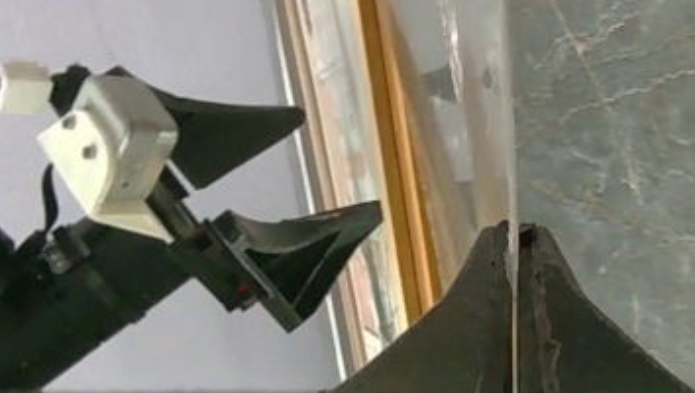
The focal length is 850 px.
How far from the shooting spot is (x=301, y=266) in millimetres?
460

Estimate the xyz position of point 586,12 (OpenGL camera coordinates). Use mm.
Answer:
(68, 52, -232)

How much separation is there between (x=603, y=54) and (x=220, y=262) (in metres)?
0.26

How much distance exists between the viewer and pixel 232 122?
0.51m

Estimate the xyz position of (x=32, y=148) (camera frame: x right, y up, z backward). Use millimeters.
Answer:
(-296, 48, -899)

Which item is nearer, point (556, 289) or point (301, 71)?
point (556, 289)

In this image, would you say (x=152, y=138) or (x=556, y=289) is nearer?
(x=556, y=289)

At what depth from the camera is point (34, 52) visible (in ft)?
2.91

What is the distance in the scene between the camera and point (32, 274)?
1.443 ft

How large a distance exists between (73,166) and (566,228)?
21.5 centimetres

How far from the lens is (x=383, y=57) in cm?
41.2

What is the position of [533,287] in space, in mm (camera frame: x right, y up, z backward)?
(24, -12, -108)

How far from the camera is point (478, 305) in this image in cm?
10.2

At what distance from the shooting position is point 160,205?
0.41m

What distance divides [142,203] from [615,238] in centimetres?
23.4

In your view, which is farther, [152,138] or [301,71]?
[301,71]

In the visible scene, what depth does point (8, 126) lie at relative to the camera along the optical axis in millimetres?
891

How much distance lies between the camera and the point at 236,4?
91.3 centimetres

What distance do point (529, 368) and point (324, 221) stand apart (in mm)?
375

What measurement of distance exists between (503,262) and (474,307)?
2.0 centimetres

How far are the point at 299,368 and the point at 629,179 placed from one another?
2.644 ft

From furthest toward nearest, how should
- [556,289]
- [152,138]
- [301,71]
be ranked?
[301,71], [152,138], [556,289]

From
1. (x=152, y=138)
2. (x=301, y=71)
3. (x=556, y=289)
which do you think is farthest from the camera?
(x=301, y=71)
